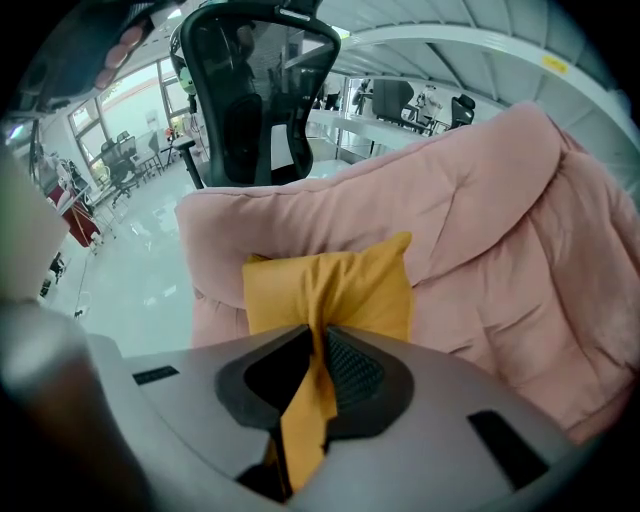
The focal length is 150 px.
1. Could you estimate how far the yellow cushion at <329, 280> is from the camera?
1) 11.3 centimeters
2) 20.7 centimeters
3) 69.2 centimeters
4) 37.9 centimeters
1
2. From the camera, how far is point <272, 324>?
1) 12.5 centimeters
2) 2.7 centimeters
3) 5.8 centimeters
1
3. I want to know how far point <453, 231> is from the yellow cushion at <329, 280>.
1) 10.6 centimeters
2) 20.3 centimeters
2
